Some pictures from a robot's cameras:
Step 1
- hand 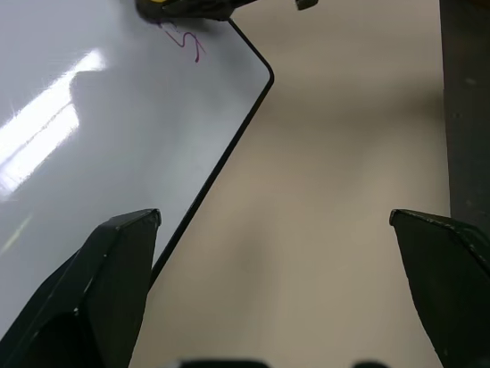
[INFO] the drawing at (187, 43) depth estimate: 21.7 cm
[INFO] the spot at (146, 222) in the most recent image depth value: 9.2 cm
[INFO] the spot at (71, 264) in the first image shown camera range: 6.6 cm
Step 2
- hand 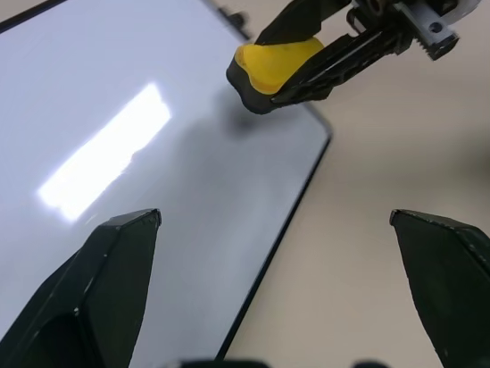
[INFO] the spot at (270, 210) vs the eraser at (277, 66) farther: the spot at (270, 210)
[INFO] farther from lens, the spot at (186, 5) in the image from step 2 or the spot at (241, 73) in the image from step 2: the spot at (186, 5) in the image from step 2
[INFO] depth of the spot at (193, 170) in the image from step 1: 19.3 cm
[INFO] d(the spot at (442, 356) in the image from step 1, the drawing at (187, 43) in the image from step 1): 20.3 cm
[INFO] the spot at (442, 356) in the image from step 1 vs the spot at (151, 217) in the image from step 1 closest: the spot at (442, 356) in the image from step 1
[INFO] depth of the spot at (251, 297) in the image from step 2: 20.3 cm
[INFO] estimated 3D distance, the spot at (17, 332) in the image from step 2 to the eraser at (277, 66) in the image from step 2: 16.9 cm
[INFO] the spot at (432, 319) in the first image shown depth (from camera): 8.1 cm
